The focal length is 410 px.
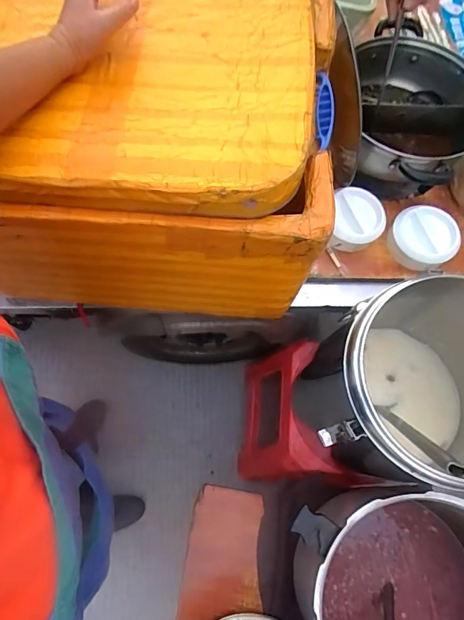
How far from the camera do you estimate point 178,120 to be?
522mm

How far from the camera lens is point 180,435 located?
4.257 feet

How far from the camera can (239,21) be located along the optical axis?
1.904 ft

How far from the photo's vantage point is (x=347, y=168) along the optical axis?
2.861 ft

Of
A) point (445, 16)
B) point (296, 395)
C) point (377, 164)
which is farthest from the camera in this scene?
point (445, 16)

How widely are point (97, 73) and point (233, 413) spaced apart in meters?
1.04

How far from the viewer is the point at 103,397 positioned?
128.5cm

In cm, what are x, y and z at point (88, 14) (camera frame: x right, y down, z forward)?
(-17.5, -35.1, 49.8)

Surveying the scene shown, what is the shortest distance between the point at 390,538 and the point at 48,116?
0.89m

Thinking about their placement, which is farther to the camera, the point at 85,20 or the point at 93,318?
the point at 93,318

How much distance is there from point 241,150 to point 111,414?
3.335ft

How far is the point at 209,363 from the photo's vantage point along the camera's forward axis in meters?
1.37

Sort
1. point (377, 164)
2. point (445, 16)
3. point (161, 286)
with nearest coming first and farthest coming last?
point (161, 286) < point (377, 164) < point (445, 16)

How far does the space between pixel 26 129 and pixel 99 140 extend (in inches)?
3.78

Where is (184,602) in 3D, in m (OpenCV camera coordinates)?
(-0.094, 0.570, 0.761)

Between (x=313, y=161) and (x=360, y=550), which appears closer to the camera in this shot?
(x=313, y=161)

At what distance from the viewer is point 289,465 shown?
919 mm

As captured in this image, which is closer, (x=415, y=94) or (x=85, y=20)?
(x=85, y=20)

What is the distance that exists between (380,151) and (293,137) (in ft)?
1.35

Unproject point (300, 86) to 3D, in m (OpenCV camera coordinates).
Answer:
(0.079, -0.270, 0.535)

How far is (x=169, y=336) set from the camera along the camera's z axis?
3.792 ft

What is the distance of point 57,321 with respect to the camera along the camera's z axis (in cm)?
122.2

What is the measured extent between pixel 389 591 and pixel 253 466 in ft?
1.41
